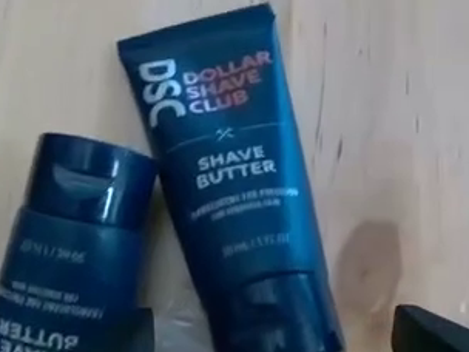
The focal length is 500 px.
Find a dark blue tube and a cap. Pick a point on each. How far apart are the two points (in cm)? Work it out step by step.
Dark blue tube: pixel (202, 65), depth ~ 13.6 cm
Cap: pixel (90, 184), depth ~ 11.2 cm
Offset in the image plane ~ 4.2 cm
Depth offset = 13.6 - 11.2 = 2.4 cm
Straight-line distance = sqrt(offset in the image plane**2 + depth offset**2) = sqrt(4.2**2 + 2.4**2) = 4.8 cm
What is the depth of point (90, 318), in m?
0.112
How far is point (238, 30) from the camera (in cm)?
14.1
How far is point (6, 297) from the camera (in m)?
0.113
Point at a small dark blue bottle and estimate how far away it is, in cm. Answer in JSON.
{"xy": [73, 266], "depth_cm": 11.1}
